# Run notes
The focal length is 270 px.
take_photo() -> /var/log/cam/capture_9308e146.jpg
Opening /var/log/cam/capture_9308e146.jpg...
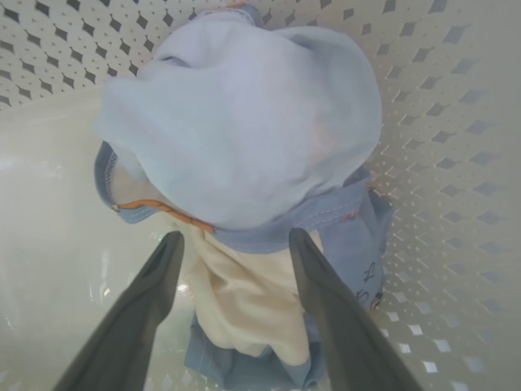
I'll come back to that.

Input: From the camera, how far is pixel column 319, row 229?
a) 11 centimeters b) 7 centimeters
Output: a) 11 centimeters
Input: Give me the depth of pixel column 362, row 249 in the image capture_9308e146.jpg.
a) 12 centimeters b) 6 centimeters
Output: a) 12 centimeters
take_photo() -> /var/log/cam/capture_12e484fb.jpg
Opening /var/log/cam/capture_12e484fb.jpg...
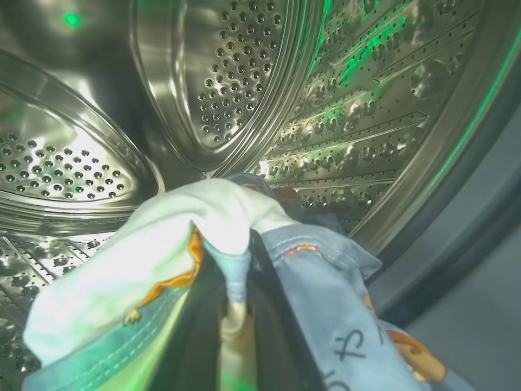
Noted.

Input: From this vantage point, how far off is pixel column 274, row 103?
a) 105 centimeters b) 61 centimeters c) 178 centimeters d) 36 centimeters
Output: d) 36 centimeters
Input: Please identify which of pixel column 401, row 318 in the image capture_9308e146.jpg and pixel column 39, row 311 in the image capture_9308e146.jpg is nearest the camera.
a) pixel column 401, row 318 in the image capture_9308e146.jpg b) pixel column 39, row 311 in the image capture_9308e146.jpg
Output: b) pixel column 39, row 311 in the image capture_9308e146.jpg
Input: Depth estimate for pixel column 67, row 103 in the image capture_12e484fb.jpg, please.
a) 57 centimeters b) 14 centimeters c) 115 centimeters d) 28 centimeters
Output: d) 28 centimeters
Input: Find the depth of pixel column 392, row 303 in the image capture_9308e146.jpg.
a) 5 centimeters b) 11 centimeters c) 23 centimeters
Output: c) 23 centimeters
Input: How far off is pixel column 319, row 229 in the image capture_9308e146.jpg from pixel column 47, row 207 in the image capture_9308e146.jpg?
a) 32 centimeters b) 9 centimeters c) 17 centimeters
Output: c) 17 centimeters
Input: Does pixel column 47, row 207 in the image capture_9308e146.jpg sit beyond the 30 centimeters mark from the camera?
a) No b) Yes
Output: a) No
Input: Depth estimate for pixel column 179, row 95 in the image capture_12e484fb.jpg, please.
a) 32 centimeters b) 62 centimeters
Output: a) 32 centimeters
